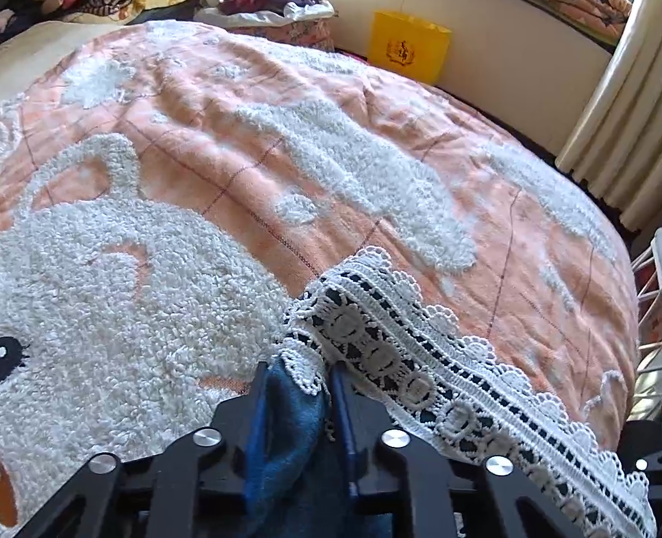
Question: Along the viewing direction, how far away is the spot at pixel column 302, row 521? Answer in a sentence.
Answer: From the lens, the spot at pixel column 302, row 521 is about 3.2 in away.

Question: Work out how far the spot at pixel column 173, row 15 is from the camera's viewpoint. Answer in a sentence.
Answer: The spot at pixel column 173, row 15 lies at roughly 40.8 in from the camera.

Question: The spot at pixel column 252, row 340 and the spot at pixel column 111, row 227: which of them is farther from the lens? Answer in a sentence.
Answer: Of the spot at pixel column 252, row 340 and the spot at pixel column 111, row 227, the one with the larger depth is the spot at pixel column 111, row 227.

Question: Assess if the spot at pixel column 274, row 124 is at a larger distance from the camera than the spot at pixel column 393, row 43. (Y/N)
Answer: N

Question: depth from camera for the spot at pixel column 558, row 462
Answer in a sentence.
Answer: The depth of the spot at pixel column 558, row 462 is 3.6 in.

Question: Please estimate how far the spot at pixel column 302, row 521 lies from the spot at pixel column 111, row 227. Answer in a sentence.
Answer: A string stretched from the spot at pixel column 302, row 521 to the spot at pixel column 111, row 227 would measure 6.5 in.

